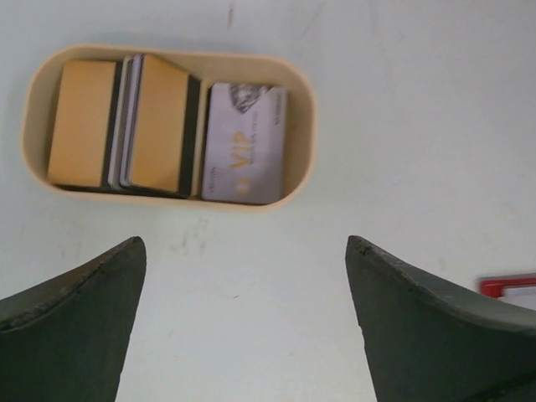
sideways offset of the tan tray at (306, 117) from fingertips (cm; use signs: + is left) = -4
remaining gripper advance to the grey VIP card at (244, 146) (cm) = 11
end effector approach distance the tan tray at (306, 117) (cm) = 11
